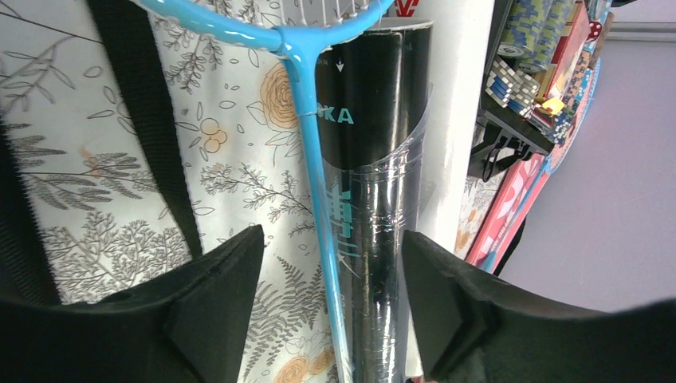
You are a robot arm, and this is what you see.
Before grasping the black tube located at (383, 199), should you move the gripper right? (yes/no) yes
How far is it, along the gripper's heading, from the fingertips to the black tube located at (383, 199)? around 4cm
